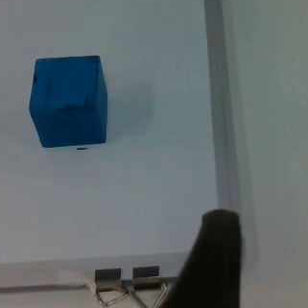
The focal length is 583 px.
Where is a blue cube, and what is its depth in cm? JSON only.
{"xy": [68, 102], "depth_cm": 41.7}
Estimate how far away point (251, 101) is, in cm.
48.4
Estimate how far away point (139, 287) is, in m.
0.385
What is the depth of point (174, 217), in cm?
41.3
